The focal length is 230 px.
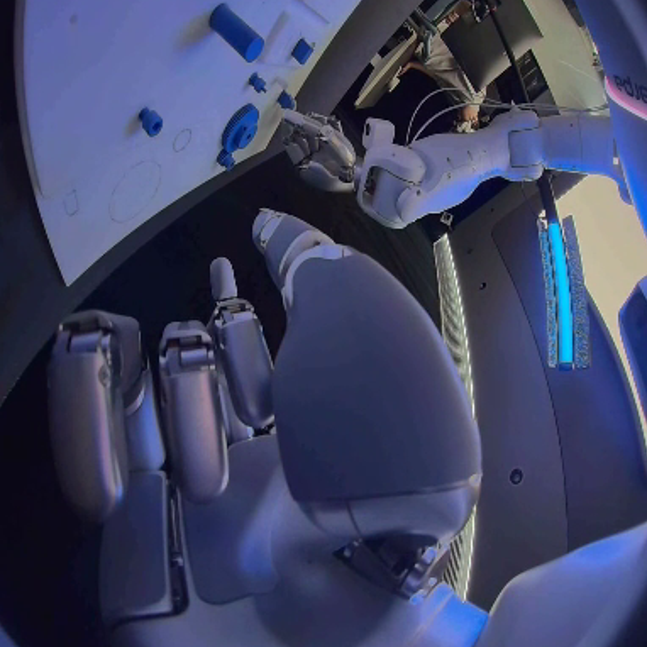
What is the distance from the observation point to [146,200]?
182 millimetres

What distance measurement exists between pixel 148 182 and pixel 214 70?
0.111 m

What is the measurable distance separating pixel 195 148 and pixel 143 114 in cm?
11.9

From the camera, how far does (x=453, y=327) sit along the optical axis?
1950mm

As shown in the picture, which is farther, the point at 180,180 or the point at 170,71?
the point at 180,180

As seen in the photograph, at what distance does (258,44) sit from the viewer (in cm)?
9.9

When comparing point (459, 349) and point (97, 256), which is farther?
point (459, 349)

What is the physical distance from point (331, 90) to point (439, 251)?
8.712 ft

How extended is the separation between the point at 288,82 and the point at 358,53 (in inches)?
10.54

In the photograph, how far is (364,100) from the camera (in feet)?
4.793

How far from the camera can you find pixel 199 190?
0.988 ft

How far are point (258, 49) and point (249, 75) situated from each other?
4.59 inches

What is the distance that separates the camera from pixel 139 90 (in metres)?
0.083

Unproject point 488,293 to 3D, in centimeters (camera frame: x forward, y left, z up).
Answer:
(180.3, -152.0, 18.3)

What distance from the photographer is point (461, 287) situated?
211.3 cm

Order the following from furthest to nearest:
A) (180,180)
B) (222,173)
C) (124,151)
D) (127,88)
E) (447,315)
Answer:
(447,315) → (222,173) → (180,180) → (124,151) → (127,88)

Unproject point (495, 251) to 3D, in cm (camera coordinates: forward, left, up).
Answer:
(194.0, -177.4, 53.8)

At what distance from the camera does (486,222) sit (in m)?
2.211

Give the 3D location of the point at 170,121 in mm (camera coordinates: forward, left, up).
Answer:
(135, 129, 140)

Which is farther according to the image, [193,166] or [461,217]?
[461,217]

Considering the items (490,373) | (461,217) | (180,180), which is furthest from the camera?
(461,217)

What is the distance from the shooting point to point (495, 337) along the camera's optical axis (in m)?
1.563

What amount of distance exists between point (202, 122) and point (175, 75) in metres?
0.085
